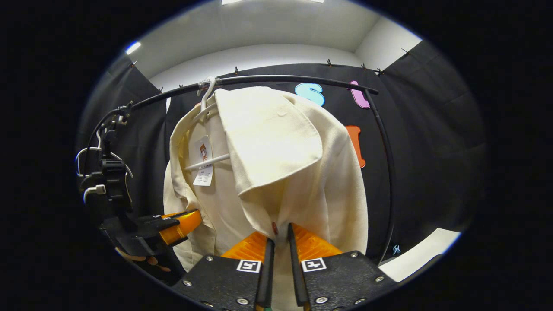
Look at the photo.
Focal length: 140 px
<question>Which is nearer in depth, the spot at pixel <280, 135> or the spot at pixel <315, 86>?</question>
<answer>spot at pixel <280, 135></answer>
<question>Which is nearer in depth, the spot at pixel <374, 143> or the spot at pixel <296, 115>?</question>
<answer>spot at pixel <296, 115></answer>
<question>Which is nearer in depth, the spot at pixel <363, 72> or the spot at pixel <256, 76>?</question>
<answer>spot at pixel <256, 76></answer>
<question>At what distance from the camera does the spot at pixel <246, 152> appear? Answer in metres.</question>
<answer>0.114</answer>
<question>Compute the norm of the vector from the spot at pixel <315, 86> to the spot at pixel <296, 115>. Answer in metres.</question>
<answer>1.035</answer>
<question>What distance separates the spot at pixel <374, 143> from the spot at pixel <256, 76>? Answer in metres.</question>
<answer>0.915</answer>
